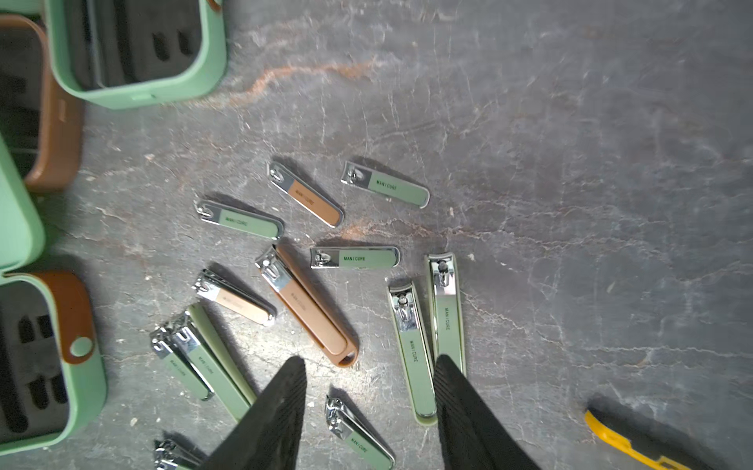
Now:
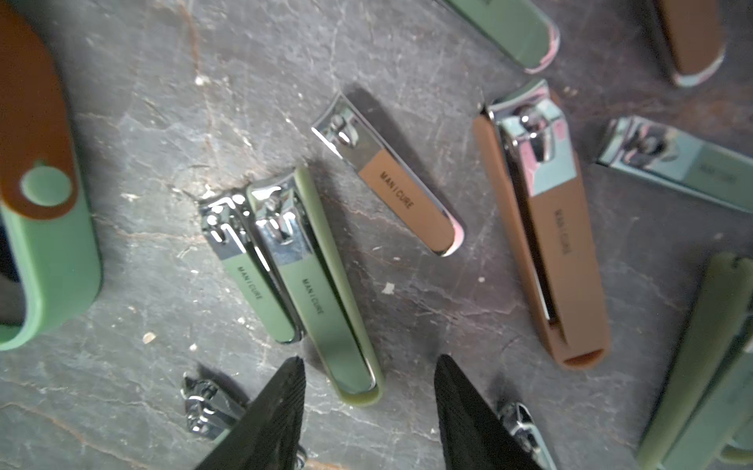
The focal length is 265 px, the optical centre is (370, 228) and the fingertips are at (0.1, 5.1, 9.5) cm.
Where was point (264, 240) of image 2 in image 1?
[178, 343]
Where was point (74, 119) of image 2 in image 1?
[93, 310]
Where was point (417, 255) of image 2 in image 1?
[259, 329]
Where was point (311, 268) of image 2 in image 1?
[201, 350]
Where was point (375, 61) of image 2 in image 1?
[217, 250]
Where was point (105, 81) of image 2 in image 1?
[107, 289]
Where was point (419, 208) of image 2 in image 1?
[246, 307]
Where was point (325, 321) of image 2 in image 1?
[215, 377]
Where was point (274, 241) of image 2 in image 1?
[182, 342]
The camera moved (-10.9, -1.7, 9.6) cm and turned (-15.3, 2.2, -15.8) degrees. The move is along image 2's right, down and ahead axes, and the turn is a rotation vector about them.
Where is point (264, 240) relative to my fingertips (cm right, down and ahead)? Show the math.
Same point in image 1: (178, 343)
Lens distortion: small
With the camera's turn undone = (178, 343) rotated by (15.3, -2.2, 15.8) degrees = (158, 214)
Parallax in x = 158 − 264 = -106 px
Pixels from centre = 158 − 370 = -212 px
Depth = (focal length × move right − pixels from centre × move ahead) / parallax = (265 × (-10.9) − (-212) × 9.6) / (-106) = (-2888.5 − (-2035.2)) / (-106) = -853.3 / (-106) = 8.0 cm
Right of the camera = (x − centre x) × depth / focal length = (264 − 370) × 8.0 / 265 = -3.2 cm
Down from the camera = (y − centre y) × depth / focal length = (240 − 228) × 8.0 / 265 = 0.4 cm
From the fingertips = (right, down, depth) − fingertips = (-3.2, 0.4, 8.0) − (0.1, 5.1, 9.5) = (-3.3, -4.7, -1.5) cm
Between the fingers? no
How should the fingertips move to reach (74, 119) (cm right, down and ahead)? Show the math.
Same point in image 1: (93, 310)
Lens distortion: small, but non-square pixels can throw off triangulation
Depth ≈ 9.0 cm
Right of the camera ≈ -10.2 cm
Down from the camera ≈ -3.5 cm
From the fingertips = (right, down, depth) − fingertips = (-10.2, -3.5, 9.0) − (0.1, 5.1, 9.5) = (-10.3, -8.6, -0.5) cm
Between the fingers? no
